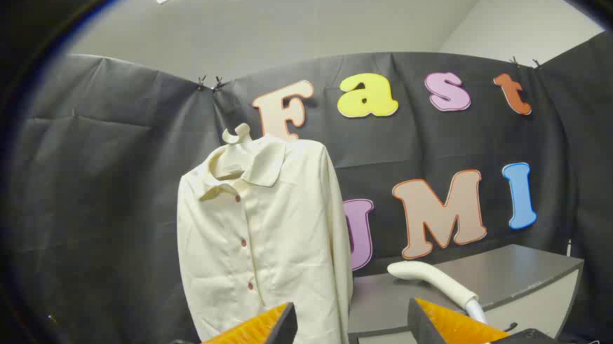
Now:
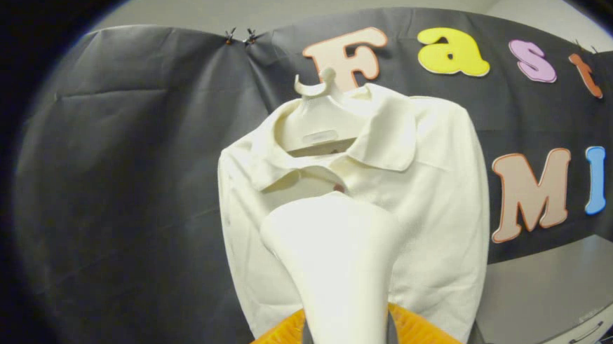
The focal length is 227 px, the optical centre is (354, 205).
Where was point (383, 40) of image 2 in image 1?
[310, 92]
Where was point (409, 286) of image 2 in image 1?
[277, 261]
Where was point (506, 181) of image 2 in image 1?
[408, 204]
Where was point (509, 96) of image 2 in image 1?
[415, 129]
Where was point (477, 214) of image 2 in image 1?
[319, 211]
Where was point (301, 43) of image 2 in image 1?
[253, 94]
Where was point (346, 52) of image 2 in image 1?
[282, 103]
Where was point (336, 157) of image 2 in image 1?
[238, 180]
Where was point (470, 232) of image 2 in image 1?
[313, 223]
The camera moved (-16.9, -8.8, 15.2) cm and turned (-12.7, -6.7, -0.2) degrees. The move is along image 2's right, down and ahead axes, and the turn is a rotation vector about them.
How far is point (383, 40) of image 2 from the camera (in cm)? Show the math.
In image 1: (310, 92)
Lens distortion: too large to triangulate
Depth: about 50.5 cm
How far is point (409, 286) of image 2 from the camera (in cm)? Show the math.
In image 1: (277, 261)
Lens distortion: too large to triangulate
Depth: about 27.1 cm
